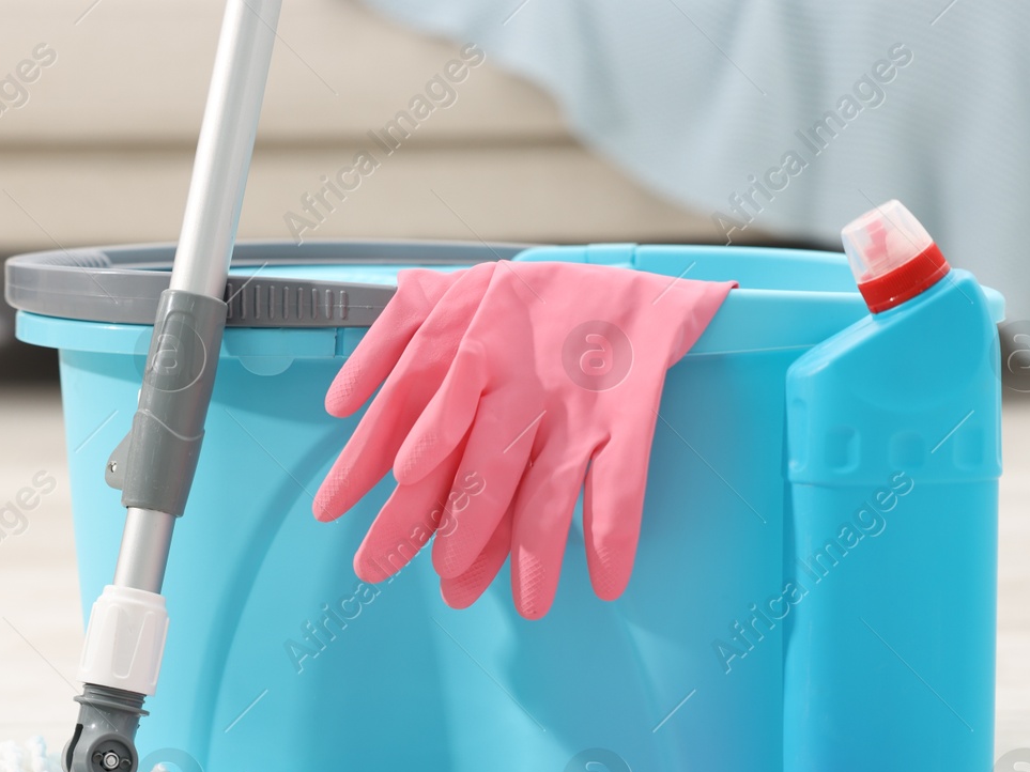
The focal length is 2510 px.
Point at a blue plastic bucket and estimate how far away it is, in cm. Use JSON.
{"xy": [478, 667], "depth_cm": 115.6}
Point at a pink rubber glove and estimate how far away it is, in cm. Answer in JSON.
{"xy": [521, 422], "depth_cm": 109.6}
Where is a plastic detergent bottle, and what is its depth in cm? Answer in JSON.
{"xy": [896, 561], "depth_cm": 105.6}
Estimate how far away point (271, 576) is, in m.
1.167
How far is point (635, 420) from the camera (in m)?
1.068
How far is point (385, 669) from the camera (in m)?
1.167
